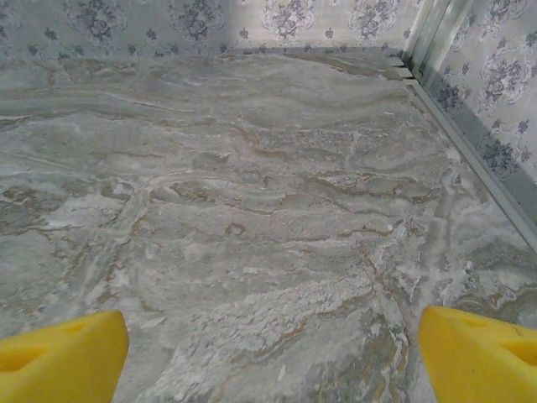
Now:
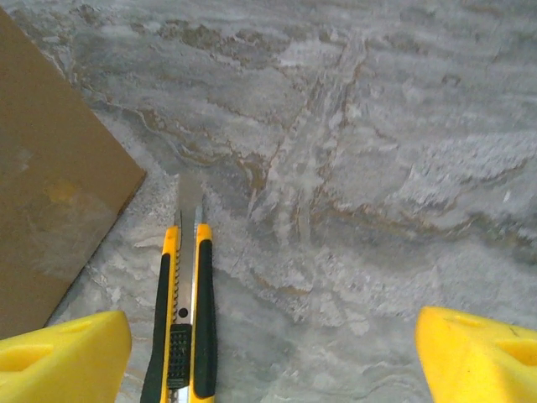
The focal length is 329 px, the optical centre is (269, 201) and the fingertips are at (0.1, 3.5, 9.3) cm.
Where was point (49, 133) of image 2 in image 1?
out of view
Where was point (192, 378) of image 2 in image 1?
out of view
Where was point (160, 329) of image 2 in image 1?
out of view
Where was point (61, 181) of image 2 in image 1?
out of view
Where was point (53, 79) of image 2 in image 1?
out of view
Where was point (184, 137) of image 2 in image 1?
out of view
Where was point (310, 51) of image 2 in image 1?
[87, 208]
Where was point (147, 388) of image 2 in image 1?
out of view
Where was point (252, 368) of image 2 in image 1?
out of view
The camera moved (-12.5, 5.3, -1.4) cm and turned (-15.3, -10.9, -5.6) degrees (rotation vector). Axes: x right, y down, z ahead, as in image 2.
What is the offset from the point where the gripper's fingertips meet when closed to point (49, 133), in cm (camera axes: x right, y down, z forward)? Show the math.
Same point in image 1: out of view, so can't triangulate
Depth by eye ≈ 15.2 cm
Right of the camera = (x - centre x) × depth / focal length = (49 - 269) × 15.2 / 329 = -10.2 cm
Down from the camera = (y - centre y) × depth / focal length = (133 - 201) × 15.2 / 329 = -3.1 cm
From the fingertips = (right, down, depth) - fingertips = (-10.2, -3.1, 15.2) - (0.1, 3.5, 9.3) = (-10.3, -6.6, 5.9) cm
Between the fingers? no
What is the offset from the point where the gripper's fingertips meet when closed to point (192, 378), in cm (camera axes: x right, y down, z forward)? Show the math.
Same point in image 1: out of view, so can't triangulate
Depth by eye ≈ 17.4 cm
Right of the camera = (x - centre x) × depth / focal length = (192 - 269) × 17.4 / 329 = -4.1 cm
Down from the camera = (y - centre y) × depth / focal length = (378 - 201) × 17.4 / 329 = 9.4 cm
From the fingertips = (right, down, depth) - fingertips = (-4.1, 9.4, 17.4) - (0.1, 3.5, 9.3) = (-4.2, 5.9, 8.1) cm
Between the fingers? no
